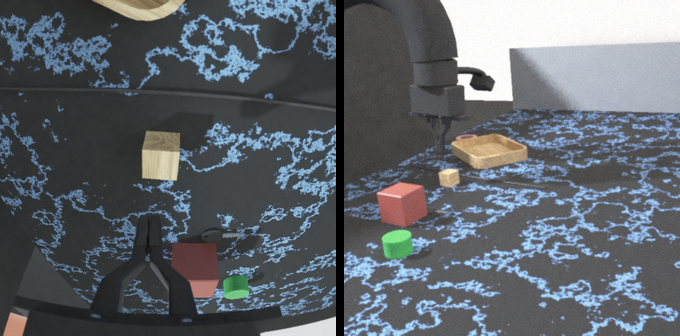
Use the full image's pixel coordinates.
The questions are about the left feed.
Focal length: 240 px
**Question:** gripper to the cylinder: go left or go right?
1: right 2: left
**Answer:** 1

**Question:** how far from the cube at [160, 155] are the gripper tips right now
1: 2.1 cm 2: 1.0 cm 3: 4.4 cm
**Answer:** 3

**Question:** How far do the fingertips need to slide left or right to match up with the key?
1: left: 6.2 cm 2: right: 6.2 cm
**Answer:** 2

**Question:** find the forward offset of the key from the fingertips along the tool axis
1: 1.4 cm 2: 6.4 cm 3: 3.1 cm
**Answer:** 2

